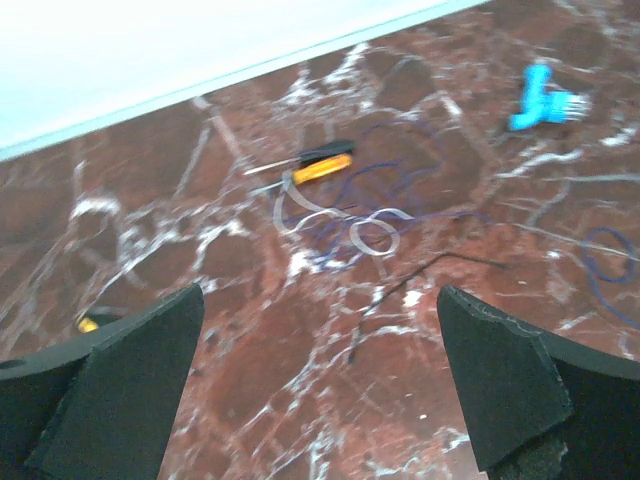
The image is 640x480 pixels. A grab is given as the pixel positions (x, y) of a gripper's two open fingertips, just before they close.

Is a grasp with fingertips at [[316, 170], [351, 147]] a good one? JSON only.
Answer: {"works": false, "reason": "too_narrow"}

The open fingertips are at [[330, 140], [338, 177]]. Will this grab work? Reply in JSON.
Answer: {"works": true}

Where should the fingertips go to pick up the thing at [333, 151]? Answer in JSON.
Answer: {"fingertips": [[315, 143], [332, 182]]}

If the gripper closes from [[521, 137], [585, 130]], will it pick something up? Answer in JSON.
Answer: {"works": false, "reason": "slips"}

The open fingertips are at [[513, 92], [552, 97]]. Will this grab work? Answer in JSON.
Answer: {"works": true}

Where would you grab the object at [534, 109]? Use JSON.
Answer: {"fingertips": [[517, 90], [583, 121]]}

